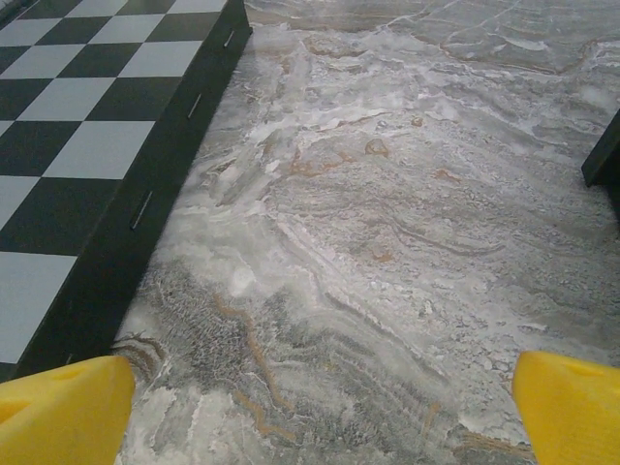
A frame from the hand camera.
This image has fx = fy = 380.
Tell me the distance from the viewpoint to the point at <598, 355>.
About 14.1cm
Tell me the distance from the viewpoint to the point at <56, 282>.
About 13.5cm
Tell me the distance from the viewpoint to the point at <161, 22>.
About 25.4cm
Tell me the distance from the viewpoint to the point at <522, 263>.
About 16.8cm
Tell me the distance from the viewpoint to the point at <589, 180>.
About 18.8cm
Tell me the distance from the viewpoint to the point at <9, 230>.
About 15.1cm
